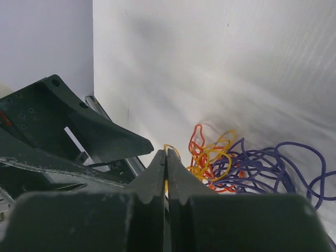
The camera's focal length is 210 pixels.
What's the z-distance of the spot at pixel 167,62 from the camera (centimeters)?
Answer: 24.3
From the spot at pixel 202,147, how far is the spot at pixel 167,62 (centimeters)?
Answer: 11.0
Estimate the camera's range to the spot at pixel 313,185. I need it in centimeters.
Answer: 13.3
